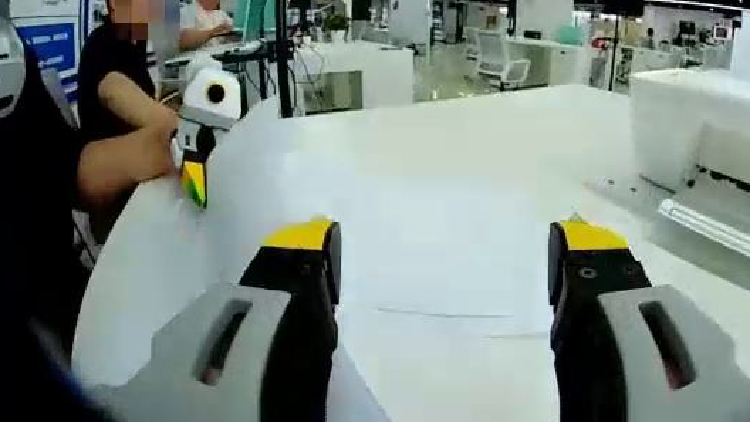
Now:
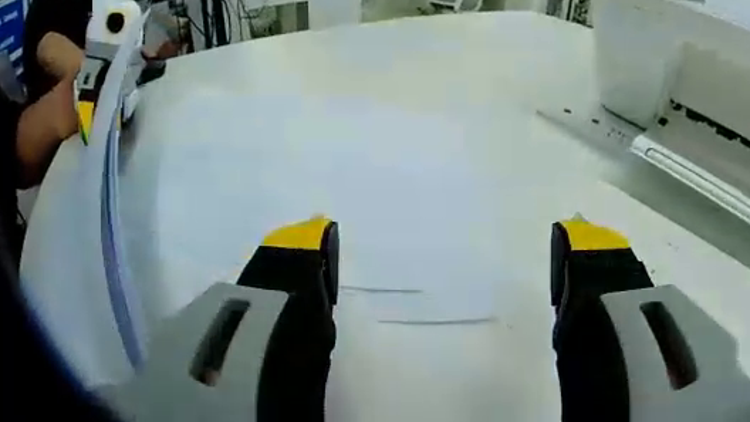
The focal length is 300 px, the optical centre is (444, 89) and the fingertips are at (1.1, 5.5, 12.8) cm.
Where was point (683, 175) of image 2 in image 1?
[701, 228]
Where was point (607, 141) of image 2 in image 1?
[643, 206]
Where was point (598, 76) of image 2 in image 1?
[635, 150]
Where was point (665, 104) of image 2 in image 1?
[691, 168]
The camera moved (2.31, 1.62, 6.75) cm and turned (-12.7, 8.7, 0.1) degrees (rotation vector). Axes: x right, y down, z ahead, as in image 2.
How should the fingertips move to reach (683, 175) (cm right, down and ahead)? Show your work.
Match in image 1: (701, 228)
Lens distortion: too large to triangulate
Depth ≈ 16.4 cm
Right of the camera ≈ 17.9 cm
Down from the camera ≈ 6.4 cm
Offset = (right, down, depth) - fingertips = (17.9, 6.4, 16.4) - (1.1, 5.5, 12.8) = (16.8, 0.9, 3.6) cm
Between the fingers? no
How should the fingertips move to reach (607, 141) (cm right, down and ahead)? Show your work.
Match in image 1: (643, 206)
Lens distortion: too large to triangulate
Depth ≈ 25.7 cm
Right of the camera ≈ 15.8 cm
Down from the camera ≈ 5.0 cm
Offset = (right, down, depth) - fingertips = (15.8, 5.0, 25.7) - (1.1, 5.5, 12.8) = (14.7, -0.5, 12.9) cm
Between the fingers? no
